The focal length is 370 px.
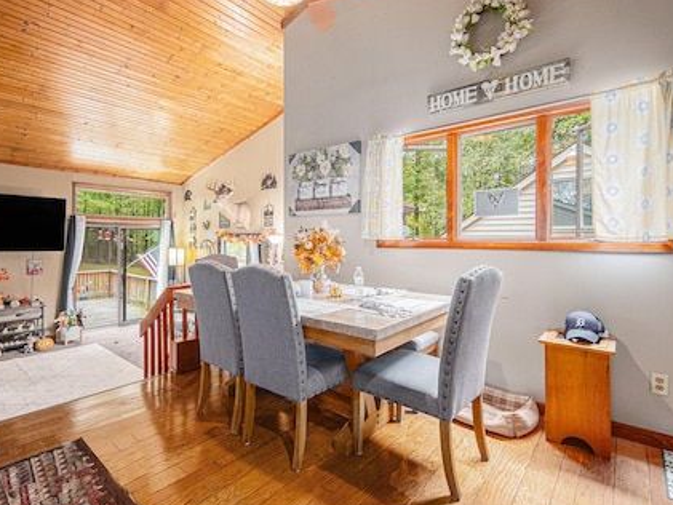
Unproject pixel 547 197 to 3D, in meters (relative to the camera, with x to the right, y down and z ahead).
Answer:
(1.37, -0.36, 2.58)

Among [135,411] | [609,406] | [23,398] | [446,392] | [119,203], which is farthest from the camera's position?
[119,203]

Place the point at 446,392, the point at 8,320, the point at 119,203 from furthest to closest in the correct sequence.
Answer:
the point at 119,203, the point at 8,320, the point at 446,392

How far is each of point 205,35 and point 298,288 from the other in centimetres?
285

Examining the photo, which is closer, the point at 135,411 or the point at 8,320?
the point at 135,411

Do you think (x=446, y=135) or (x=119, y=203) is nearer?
(x=446, y=135)

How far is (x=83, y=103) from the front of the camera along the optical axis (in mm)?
4080

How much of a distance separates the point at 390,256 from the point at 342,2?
244 cm

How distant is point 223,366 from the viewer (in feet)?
7.34

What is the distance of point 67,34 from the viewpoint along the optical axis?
3211 millimetres

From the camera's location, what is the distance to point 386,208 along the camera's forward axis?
3.16m

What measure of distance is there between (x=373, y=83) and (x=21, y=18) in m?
3.04

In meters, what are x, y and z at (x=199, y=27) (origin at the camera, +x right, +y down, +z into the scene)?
(-1.37, -2.20, 3.55)

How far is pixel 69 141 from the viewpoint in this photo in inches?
190

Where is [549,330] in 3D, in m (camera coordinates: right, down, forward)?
(1.32, 0.49, 2.46)

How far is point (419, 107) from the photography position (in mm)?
3040

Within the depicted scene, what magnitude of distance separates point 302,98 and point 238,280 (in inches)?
99.4

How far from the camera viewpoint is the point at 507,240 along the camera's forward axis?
2.71 metres

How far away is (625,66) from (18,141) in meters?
6.28

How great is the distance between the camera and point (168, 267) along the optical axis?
6848 mm

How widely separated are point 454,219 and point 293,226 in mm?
1646

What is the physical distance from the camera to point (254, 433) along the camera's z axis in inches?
88.4

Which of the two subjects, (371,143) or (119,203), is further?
(119,203)
